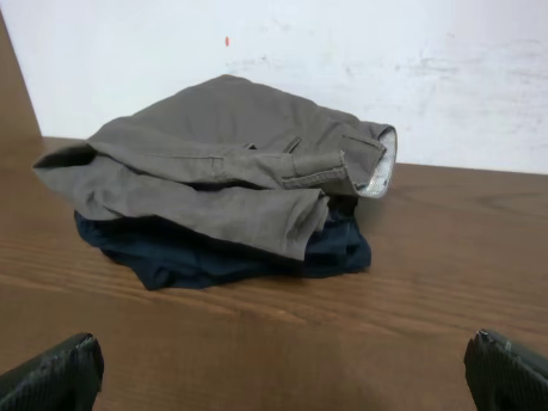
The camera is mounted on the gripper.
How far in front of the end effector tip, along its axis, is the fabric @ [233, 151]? 8.9 inches.
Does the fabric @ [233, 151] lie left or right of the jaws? Left.
